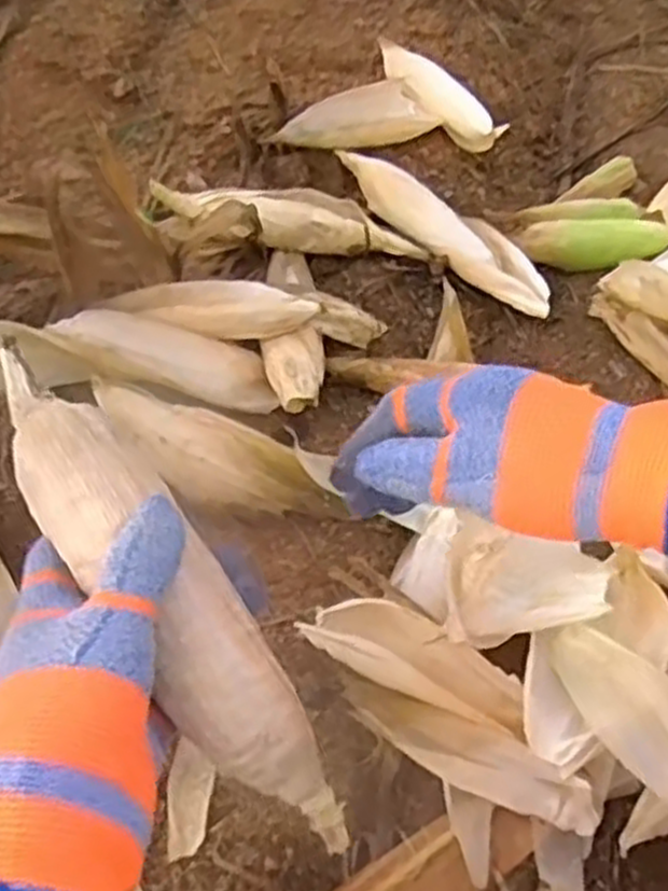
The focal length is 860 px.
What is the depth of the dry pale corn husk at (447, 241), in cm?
97.8
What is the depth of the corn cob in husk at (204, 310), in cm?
85.6
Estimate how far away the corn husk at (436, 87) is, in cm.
111.3
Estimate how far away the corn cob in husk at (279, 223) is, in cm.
96.8
